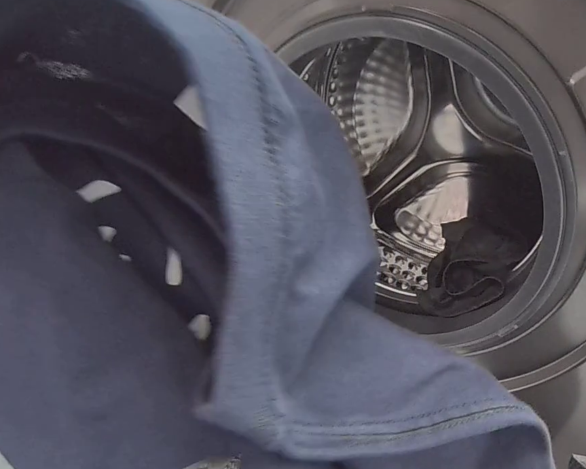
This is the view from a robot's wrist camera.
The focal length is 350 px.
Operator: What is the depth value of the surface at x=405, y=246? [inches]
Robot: 24 inches
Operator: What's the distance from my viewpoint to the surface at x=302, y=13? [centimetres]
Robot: 25 centimetres
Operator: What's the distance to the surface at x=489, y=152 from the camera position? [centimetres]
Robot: 46 centimetres
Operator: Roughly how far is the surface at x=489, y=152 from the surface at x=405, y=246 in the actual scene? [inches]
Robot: 9 inches
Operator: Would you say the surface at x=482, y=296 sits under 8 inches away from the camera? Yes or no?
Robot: no
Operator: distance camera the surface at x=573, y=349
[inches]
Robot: 9 inches
